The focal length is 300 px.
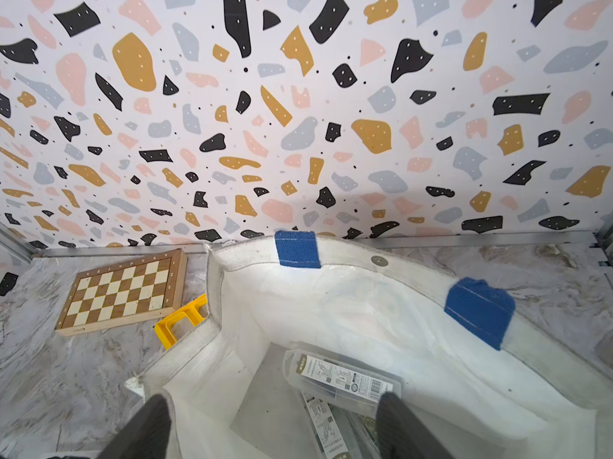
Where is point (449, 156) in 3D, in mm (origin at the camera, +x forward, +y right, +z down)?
(430, 189, -92)

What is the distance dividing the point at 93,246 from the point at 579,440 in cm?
84.0

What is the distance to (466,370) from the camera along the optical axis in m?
0.244

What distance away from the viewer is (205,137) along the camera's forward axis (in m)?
0.438

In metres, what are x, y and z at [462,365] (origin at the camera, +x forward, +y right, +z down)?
(0.245, 0.120, 0.099)

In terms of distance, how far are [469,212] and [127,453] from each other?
0.531 m

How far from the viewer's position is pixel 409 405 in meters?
0.370

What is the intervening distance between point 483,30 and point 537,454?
34.9cm

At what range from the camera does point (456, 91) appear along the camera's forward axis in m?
0.369

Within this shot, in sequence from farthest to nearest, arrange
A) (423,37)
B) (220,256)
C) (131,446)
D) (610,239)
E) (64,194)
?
(64,194) > (610,239) > (423,37) > (220,256) > (131,446)

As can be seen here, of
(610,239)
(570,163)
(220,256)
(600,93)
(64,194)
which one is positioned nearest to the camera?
(220,256)

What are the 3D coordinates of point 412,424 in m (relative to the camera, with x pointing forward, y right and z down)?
(0.080, 0.027, 0.048)

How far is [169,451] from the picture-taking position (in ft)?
0.632

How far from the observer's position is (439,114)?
15.36 inches

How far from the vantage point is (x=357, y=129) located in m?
0.412

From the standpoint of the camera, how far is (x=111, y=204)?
0.562 metres

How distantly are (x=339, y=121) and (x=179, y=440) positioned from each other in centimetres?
36.8

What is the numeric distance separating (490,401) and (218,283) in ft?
0.784

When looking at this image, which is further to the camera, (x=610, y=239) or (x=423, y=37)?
(x=610, y=239)

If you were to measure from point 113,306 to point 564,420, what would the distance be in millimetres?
593

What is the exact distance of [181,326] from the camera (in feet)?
1.608

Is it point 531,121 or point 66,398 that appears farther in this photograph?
point 66,398

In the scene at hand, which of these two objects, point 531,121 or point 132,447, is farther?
point 531,121
